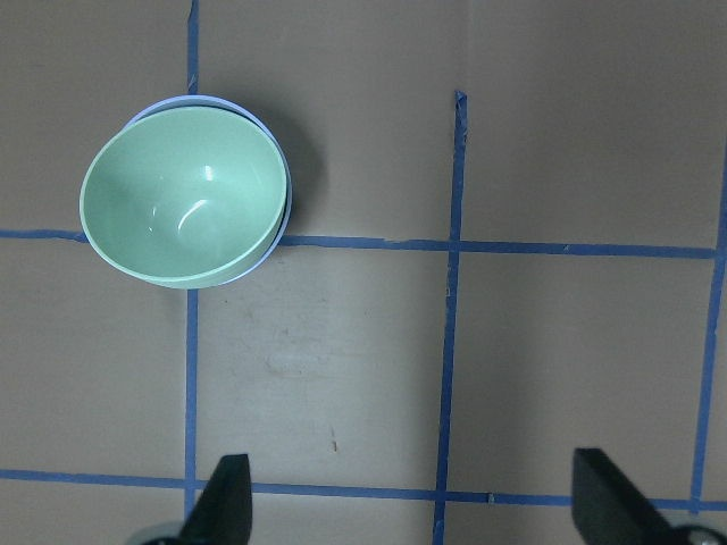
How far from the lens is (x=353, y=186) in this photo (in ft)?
1.577

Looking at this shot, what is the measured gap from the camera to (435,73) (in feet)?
1.541

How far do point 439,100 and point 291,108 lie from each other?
0.436 feet

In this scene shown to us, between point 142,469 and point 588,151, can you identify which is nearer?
point 588,151

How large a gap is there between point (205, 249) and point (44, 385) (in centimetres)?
21.1

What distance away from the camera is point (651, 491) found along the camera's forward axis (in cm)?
50.0

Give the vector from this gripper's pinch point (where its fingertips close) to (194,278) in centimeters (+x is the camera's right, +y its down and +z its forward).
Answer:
(-14.2, -5.4, 23.8)

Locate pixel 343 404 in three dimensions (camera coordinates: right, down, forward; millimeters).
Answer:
(-22, 123, 499)

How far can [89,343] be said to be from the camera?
49.9 centimetres

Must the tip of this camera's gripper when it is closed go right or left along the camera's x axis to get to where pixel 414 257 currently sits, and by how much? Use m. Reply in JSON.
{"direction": "right", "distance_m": 0.031}

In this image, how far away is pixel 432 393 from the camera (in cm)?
49.6

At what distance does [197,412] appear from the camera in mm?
503

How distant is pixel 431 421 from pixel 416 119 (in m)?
0.280

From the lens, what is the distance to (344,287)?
1.605 ft

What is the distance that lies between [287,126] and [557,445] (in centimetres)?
38.9

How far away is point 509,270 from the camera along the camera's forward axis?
484mm

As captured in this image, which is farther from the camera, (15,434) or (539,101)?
(15,434)

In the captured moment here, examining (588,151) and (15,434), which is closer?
(588,151)

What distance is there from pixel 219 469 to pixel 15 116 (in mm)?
489

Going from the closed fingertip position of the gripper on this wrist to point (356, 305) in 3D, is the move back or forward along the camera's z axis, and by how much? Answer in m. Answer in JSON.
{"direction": "forward", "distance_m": 0.330}

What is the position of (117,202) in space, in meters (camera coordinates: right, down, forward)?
(-0.203, -0.059, 0.429)

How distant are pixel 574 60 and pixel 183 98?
0.336 m

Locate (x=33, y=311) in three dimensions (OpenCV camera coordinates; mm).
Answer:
(-316, 35, 498)

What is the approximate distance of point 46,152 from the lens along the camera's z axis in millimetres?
485

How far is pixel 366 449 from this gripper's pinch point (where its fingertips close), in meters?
0.360
